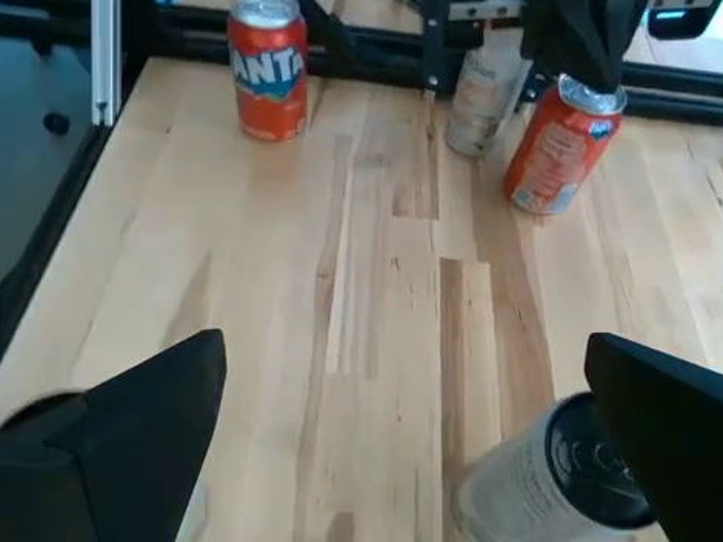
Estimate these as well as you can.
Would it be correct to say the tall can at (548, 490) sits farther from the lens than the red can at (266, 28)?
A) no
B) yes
A
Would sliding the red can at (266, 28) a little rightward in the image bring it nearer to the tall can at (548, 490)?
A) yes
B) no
A
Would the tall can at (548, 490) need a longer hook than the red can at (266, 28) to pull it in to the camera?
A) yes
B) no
B
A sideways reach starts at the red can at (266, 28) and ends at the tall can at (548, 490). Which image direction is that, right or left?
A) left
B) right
B
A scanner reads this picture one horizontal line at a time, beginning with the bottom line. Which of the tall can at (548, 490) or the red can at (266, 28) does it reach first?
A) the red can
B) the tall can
B
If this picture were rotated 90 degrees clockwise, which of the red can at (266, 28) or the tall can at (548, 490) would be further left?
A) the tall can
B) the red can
A
